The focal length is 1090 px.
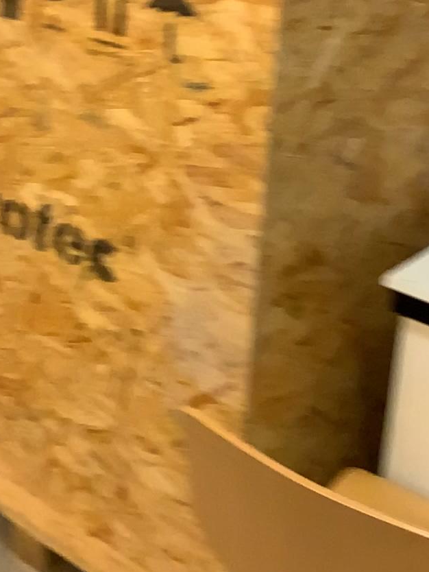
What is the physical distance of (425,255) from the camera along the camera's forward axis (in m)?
1.92

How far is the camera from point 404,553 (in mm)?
1208

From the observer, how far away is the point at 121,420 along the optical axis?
195 cm

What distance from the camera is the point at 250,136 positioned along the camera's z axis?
1590mm

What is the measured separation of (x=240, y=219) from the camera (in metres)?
1.65

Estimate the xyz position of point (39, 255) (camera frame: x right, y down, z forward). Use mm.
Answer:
(-311, -54, 1950)

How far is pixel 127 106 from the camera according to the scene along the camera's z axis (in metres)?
1.71

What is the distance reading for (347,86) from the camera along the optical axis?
1.79 m

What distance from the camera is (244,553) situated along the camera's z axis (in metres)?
1.43

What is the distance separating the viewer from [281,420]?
1.99 meters
